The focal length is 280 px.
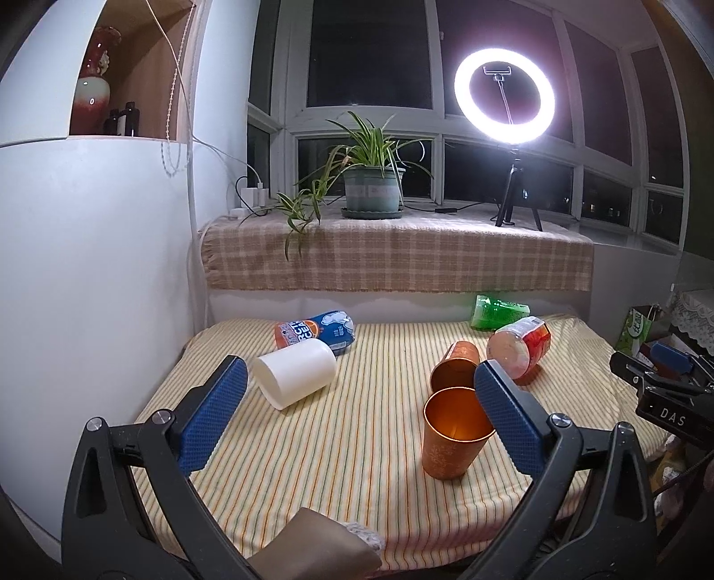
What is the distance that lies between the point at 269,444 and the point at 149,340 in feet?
0.994

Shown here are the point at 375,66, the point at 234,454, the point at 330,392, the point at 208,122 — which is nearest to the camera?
the point at 234,454

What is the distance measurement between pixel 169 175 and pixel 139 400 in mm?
417

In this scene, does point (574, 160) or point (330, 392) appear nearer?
point (330, 392)

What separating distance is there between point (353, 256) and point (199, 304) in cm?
36.2

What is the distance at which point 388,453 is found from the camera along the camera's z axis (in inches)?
10.25

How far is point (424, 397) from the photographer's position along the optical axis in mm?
348

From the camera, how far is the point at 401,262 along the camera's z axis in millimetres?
533

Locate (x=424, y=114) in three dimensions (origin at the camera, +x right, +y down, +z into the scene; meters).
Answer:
(0.309, -0.776, 1.080)

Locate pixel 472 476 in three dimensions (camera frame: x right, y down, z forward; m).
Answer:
(0.121, 0.206, 0.218)

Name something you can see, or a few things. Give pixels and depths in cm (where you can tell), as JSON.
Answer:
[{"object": "potted plant", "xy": [373, 192], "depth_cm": 58.4}, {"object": "striped table", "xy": [348, 451], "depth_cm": 26.5}, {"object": "white cup", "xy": [295, 377], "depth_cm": 31.7}, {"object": "white wall", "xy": [89, 268]}]

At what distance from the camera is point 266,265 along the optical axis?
538mm

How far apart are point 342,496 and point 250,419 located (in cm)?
15.7

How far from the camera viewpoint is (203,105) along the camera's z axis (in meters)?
0.460

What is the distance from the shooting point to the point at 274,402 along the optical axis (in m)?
0.322

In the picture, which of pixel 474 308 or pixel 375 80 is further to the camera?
pixel 375 80

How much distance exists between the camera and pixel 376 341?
489 millimetres

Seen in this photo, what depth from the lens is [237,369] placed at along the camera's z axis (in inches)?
3.84
